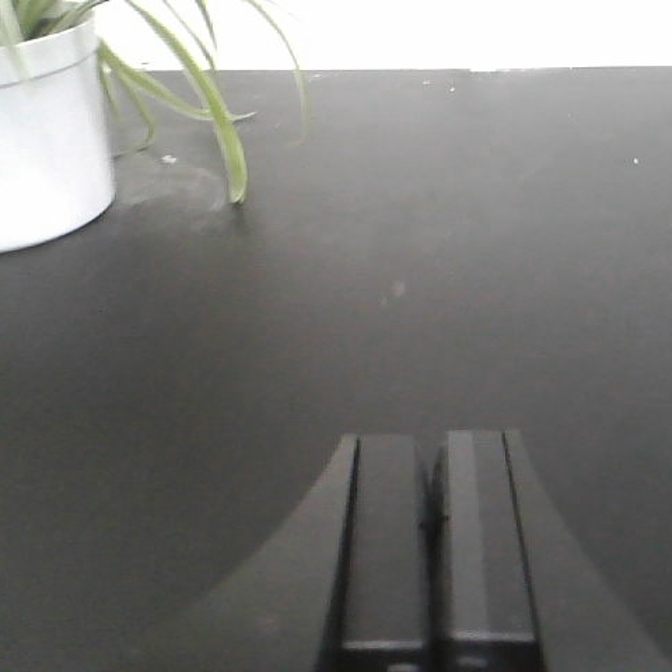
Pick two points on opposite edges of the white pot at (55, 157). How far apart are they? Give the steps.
Actual span ~ 13.4 cm
Opposite edges: (55, 237), (56, 35)
Span in pixels = sqrt((56 - 55)**2 + (237 - 35)**2) = 202 px
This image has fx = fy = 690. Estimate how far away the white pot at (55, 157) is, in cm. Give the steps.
Distance from the camera = focal length * actual span / span in pixels = 690 * 13.4 / 202 = 45.8 cm
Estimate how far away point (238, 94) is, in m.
0.744
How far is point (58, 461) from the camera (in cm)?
30.9
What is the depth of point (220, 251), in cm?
46.5
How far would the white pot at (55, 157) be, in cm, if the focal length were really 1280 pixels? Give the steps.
Distance from the camera = focal length * actual span / span in pixels = 1280 * 13.4 / 202 = 84.9 cm
